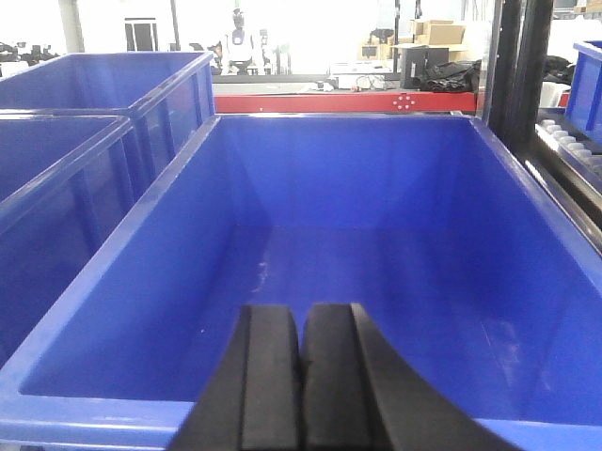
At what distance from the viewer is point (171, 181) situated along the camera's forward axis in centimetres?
44.4

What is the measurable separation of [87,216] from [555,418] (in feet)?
1.636

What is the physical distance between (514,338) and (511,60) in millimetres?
688

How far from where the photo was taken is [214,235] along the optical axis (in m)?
0.572

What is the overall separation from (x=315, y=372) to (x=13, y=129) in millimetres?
715

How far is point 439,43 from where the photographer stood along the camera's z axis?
115.08 inches

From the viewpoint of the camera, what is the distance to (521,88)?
2.947ft

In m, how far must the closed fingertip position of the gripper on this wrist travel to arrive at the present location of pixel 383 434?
0.042

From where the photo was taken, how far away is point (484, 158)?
1.730 feet

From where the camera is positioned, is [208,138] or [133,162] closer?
[208,138]

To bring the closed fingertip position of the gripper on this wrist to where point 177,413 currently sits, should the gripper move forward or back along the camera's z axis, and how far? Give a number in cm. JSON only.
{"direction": "forward", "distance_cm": 10.4}

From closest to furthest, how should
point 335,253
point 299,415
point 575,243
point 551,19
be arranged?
point 299,415, point 575,243, point 335,253, point 551,19

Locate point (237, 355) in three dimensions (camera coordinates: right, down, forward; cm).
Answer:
(-1.3, 3.0, 9.5)

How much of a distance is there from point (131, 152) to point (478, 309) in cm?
48.9

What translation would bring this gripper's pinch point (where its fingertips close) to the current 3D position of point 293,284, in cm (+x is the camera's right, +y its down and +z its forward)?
(-1.0, 6.0, 44.2)

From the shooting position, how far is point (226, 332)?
19.43 inches

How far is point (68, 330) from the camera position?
279 millimetres

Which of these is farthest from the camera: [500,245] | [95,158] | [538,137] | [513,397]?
[538,137]

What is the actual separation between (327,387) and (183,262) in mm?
404

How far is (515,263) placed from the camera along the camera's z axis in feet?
1.401

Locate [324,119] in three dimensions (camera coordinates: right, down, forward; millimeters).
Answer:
(30, -120, 614)

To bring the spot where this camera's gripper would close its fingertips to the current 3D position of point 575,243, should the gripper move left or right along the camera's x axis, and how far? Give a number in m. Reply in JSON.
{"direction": "right", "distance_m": 0.200}

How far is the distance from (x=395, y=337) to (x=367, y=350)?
409 millimetres

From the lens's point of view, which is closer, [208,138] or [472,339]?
[472,339]

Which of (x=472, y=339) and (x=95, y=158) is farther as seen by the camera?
(x=95, y=158)

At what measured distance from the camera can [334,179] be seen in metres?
0.642

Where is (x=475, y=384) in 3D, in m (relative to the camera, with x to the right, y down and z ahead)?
(0.158, 0.159, 0.428)
